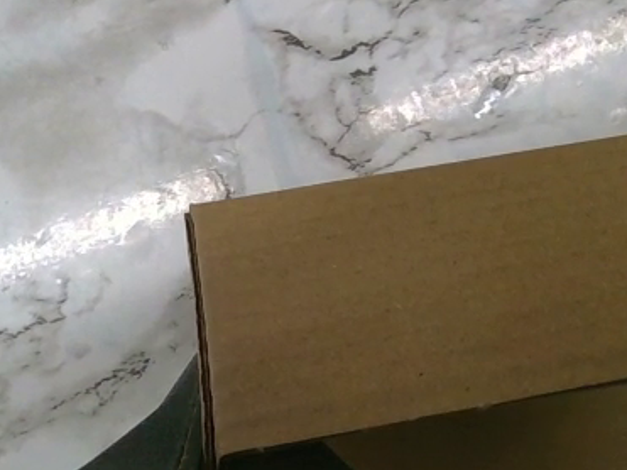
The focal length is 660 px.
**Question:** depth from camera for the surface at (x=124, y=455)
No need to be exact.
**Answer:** That's 9 centimetres.

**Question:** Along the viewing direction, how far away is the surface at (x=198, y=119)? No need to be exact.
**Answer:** 18 centimetres or so.

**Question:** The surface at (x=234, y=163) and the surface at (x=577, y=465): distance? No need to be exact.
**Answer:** About 12 centimetres.

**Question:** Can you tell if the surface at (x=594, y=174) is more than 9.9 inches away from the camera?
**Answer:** No.

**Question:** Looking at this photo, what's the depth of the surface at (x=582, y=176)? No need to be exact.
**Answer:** Estimated at 11 centimetres.

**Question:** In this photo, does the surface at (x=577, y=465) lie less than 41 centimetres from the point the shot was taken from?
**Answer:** Yes.

